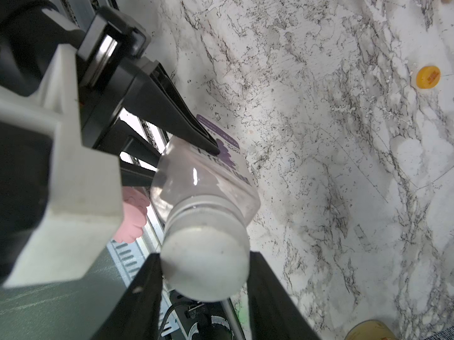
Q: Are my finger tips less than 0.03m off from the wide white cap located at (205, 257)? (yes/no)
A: yes
